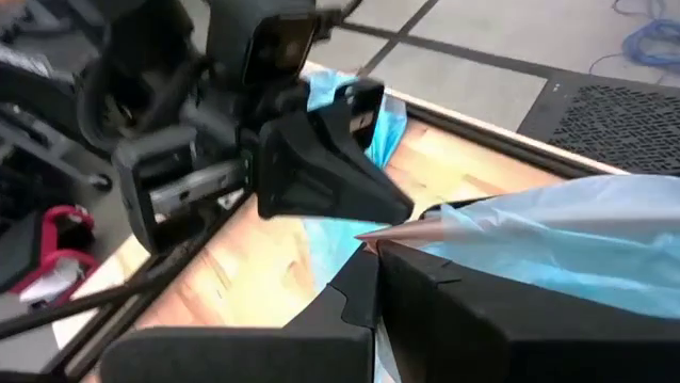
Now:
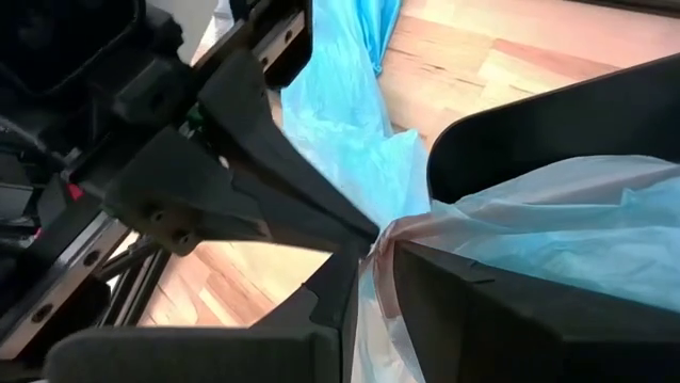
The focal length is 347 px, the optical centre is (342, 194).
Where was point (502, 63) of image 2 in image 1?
[469, 191]
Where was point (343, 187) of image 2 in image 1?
[339, 257]
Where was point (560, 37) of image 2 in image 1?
[509, 181]
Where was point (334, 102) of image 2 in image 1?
hidden
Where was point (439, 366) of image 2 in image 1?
on the gripper
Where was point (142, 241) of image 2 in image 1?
[137, 279]
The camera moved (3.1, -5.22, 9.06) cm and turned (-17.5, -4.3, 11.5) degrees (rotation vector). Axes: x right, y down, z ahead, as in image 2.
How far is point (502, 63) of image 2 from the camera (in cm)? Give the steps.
Match in image 1: (469, 191)
Lens distortion: small
Corrected for the turn = (469, 191) rotated by (17.5, 4.3, -11.5) degrees = (494, 49)
Shift in y = 49 - 63 = -14 px
Pixels from centre = 49 - 194 = -145 px
Depth = (focal length × move down - pixels from centre × move ahead) / shift = (347 × (-5.22) - (-145) × 9.06) / (-14) = (-1811.34 - (-1313.7)) / (-14) = -497.64 / (-14) = 35.5 cm
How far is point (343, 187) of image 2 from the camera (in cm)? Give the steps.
Match in image 1: (339, 257)
Lens distortion: small
Corrected for the turn = (339, 257) rotated by (17.5, 4.3, -11.5) degrees = (367, 147)
Shift in y = 147 - 187 = -40 px
Pixels from centre = 147 - 194 = -47 px
Depth = (focal length × move down - pixels from centre × move ahead) / shift = (347 × (-5.22) - (-47) × 9.06) / (-40) = (-1811.34 - (-425.82)) / (-40) = -1385.52 / (-40) = 34.6 cm
